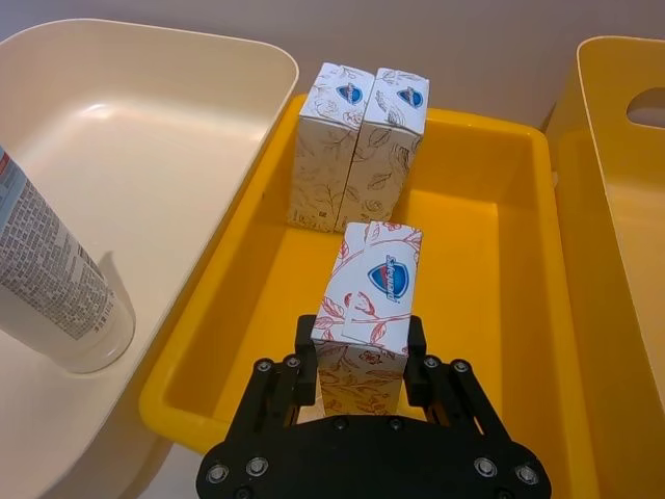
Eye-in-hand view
[INFO] point (241, 259) camera range: 224 mm
[INFO] the small yellow bin seen at (488, 261) camera range: 295 mm
[INFO] point (484, 345) camera range: 256 mm
[INFO] point (303, 399) camera range: 146 mm
[INFO] point (174, 476) camera range: 210 mm
[INFO] point (419, 100) camera range: 241 mm
